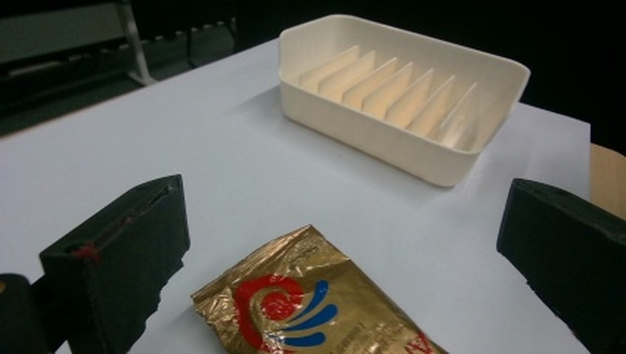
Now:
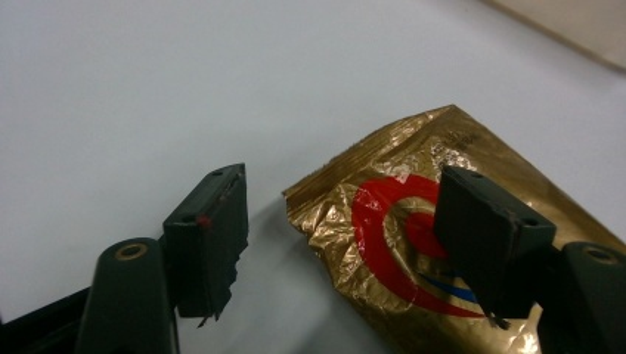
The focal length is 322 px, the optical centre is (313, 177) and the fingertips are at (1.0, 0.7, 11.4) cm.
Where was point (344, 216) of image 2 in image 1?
[230, 304]
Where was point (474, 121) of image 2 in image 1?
[321, 235]
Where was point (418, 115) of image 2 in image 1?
[287, 234]
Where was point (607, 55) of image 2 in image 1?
[427, 178]
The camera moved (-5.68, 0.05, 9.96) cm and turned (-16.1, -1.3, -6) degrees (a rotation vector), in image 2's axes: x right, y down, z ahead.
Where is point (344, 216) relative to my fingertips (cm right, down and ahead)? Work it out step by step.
Match in image 1: (230, 304)
Lens distortion: small
Without the rotation = (230, 304) rotated by (16.1, 1.3, 6) degrees = (235, 199)
Shift in x = 235 - 344 = -109 px
Pixels from centre = 235 - 313 = -78 px
Depth = (focal length × move right - pixels from centre × move ahead) / shift = (322 × (-5.68) - (-78) × 9.96) / (-109) = (-1828.96 - (-776.88)) / (-109) = -1052.08 / (-109) = 9.7 cm
Right of the camera = (x - centre x) × depth / focal length = (344 - 313) × 9.7 / 322 = 0.9 cm
Down from the camera = (y - centre y) × depth / focal length = (216 - 177) × 9.7 / 322 = 1.2 cm
Offset = (right, down, depth) - fingertips = (0.9, 1.2, 9.7) - (1.0, 0.7, 11.4) = (-0.1, 0.5, -1.7) cm
Would closing now pinch that exact spot? yes
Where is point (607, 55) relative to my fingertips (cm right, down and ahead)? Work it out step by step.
Match in image 1: (427, 178)
Lens distortion: small
Without the rotation = (427, 178) rotated by (16.1, 1.3, 6) degrees = (444, 98)
Shift in x = 444 - 607 = -163 px
Pixels from centre = 444 - 313 = 131 px
Depth = (focal length × move right - pixels from centre × move ahead) / shift = (322 × (-5.68) - 131 × 9.96) / (-163) = (-1828.96 - 1304.76) / (-163) = -3133.72 / (-163) = 19.2 cm
Right of the camera ≈ 17.7 cm
Down from the camera ≈ -7.4 cm
Offset = (right, down, depth) - fingertips = (17.7, -7.4, 19.2) - (1.0, 0.7, 11.4) = (16.7, -8.1, 7.8) cm
Would closing now pinch that exact spot? no
